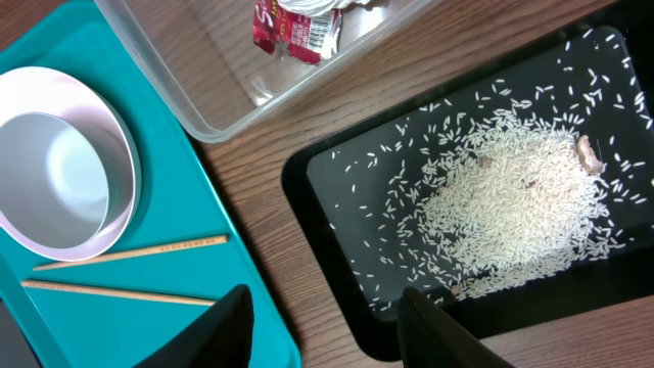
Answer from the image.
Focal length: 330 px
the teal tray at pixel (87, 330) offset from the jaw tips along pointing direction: 0.197 m
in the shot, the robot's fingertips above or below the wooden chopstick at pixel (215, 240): Below
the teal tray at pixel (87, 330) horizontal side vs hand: Left
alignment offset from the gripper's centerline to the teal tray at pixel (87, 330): Left: 0.272 m, then down: 0.239 m
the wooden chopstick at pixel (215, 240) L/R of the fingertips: Left
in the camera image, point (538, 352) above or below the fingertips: Below
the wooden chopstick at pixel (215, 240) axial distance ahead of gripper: 0.193 m
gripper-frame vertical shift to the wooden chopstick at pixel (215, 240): Down: 0.111 m
